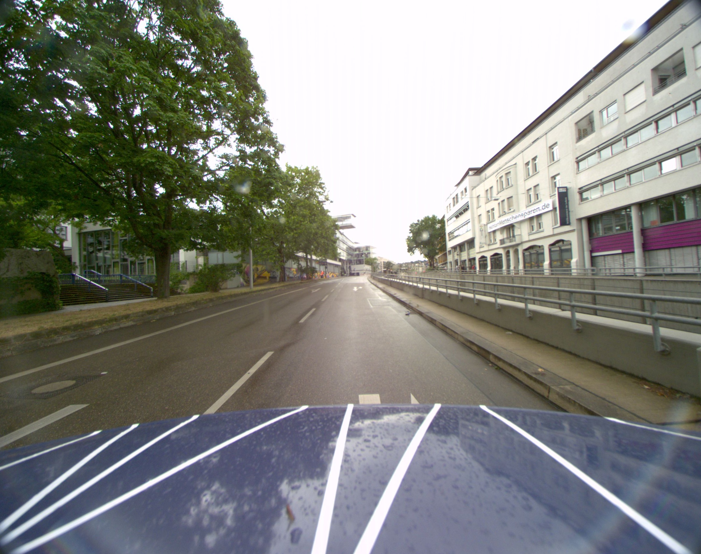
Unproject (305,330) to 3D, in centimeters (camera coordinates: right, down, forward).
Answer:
(-133, 159, 761)

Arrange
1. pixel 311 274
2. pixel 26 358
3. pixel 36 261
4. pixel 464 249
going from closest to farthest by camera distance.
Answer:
pixel 26 358 < pixel 36 261 < pixel 311 274 < pixel 464 249

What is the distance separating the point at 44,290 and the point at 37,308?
1.00 m

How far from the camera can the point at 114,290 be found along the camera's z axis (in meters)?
21.8

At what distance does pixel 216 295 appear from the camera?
16973 mm

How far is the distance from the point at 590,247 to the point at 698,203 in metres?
7.66

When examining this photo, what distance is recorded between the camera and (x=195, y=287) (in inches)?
1039

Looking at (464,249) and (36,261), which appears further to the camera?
(464,249)

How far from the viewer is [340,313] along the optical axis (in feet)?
33.9

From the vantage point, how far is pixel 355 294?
59.7 ft

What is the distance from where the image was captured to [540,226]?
101 ft

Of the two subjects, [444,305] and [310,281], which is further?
[310,281]

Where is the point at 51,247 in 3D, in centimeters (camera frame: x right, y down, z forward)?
(-3991, -393, 3444)

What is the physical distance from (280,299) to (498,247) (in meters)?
35.8

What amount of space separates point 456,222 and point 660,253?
3654 centimetres

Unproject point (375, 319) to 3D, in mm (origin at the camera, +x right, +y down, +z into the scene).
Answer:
(878, 1471, 8948)

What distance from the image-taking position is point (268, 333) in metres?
7.48

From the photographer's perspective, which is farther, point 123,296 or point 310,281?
point 310,281

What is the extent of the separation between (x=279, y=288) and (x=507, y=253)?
106ft

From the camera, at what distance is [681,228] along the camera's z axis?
18.2m

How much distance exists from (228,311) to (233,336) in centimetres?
557

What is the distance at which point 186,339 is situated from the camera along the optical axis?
7240 mm

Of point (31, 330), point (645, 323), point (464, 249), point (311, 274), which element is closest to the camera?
point (31, 330)
